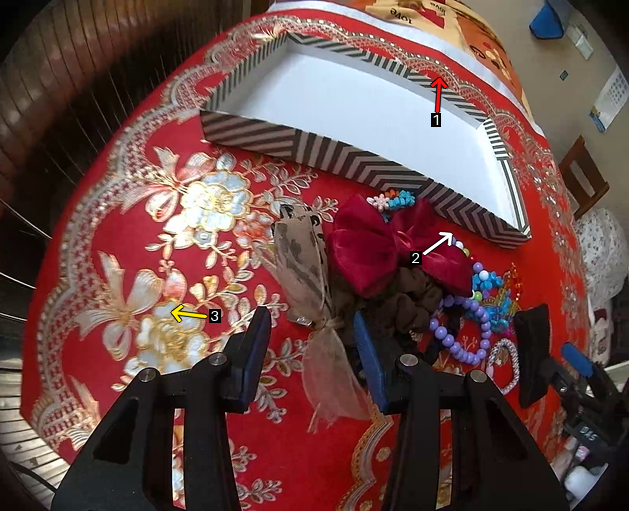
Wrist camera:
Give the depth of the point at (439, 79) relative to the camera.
About 0.293 m
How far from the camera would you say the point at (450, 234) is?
About 0.193 m
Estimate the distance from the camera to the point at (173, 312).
About 0.134 m
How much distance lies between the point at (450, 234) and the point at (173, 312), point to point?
About 0.228 m
